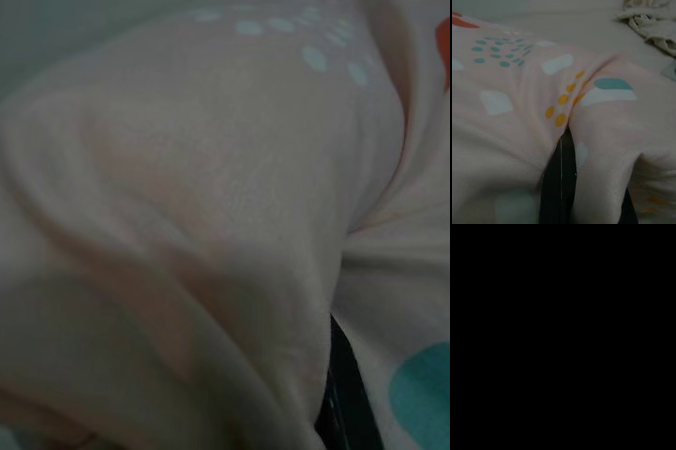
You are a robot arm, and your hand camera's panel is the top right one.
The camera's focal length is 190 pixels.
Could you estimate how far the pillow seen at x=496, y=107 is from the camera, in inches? Around 3.8 inches
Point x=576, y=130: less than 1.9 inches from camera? No
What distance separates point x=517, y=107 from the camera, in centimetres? Around 10.2 centimetres
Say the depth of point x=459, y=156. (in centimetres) Around 7.7 centimetres
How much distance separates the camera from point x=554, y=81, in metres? Around 0.113 metres
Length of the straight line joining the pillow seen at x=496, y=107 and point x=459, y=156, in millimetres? Around 30 millimetres
